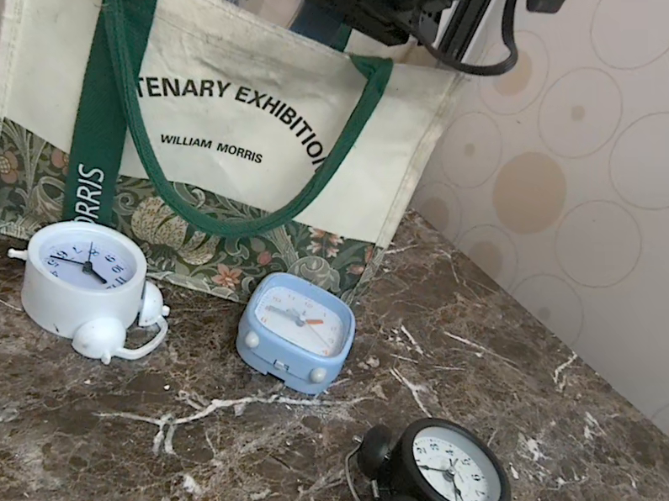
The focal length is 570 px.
<question>Can you estimate how wide the white round alarm clock at (87, 289) actually is? (Unit: millimeters)</question>
<answer>Maybe 88 millimeters.</answer>
<question>Which of these two is further from the camera: the white round alarm clock at (87, 289), the light blue alarm clock at (294, 331)?</question>
<answer>Looks like the light blue alarm clock.</answer>
<question>How wide is the light blue alarm clock at (294, 331), so I know how far to open the claw? (Unit: millimeters)</question>
<answer>It measures about 89 millimeters.</answer>
